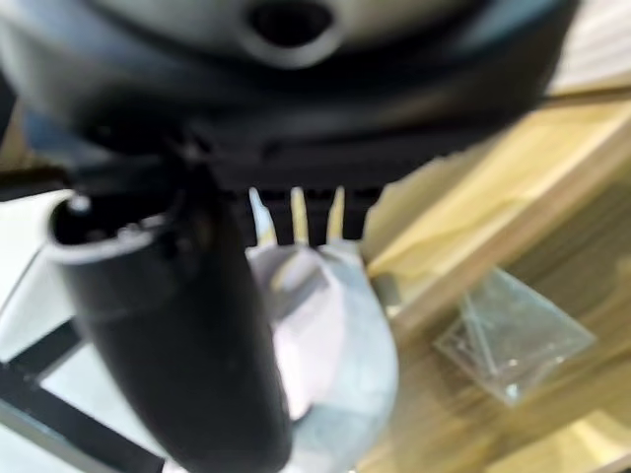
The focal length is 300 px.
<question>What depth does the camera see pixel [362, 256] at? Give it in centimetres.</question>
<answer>Pixel [362, 256] sits about 23.0 centimetres away.</answer>
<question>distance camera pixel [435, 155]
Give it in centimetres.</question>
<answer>5.8 centimetres from the camera.</answer>
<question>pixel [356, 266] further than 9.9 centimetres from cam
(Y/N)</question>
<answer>Y</answer>
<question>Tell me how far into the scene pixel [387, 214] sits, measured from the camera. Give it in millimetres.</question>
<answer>Somewhere near 247 millimetres.</answer>
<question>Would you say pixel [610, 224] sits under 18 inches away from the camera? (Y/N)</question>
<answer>Y</answer>
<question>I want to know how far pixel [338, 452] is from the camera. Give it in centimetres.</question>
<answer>11.4 centimetres from the camera.</answer>
